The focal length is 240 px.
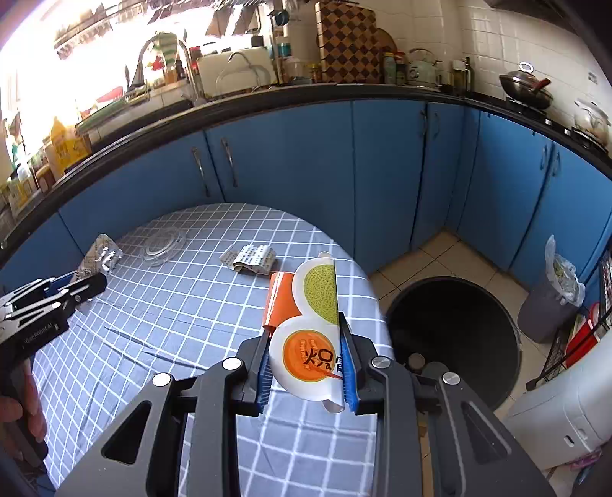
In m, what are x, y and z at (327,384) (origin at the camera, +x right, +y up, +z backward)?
(0.009, -0.049, -0.082)

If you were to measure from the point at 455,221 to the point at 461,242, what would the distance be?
130mm

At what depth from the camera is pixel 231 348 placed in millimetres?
204

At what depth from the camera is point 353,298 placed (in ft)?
0.761

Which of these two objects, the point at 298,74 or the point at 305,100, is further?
the point at 298,74

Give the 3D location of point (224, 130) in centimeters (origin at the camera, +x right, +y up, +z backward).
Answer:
(-16.7, 26.4, -41.1)

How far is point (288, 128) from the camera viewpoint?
0.478 metres

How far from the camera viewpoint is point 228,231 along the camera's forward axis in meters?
0.346

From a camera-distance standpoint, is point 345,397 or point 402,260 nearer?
point 345,397

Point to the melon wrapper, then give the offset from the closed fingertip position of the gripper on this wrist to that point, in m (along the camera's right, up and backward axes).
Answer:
(310,344), offset (0.001, 0.002, 0.037)

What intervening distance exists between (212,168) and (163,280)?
0.276 meters

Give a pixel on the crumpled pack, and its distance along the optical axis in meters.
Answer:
[253, 260], 0.266 meters

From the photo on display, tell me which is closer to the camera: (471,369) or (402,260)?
(471,369)

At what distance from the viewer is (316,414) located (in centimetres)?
15.3

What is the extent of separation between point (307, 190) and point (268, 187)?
0.372 feet

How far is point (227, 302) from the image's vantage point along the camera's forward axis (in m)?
0.246

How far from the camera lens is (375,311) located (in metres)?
0.217

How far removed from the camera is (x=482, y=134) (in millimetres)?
731

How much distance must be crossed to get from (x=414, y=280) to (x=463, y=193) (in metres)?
0.543
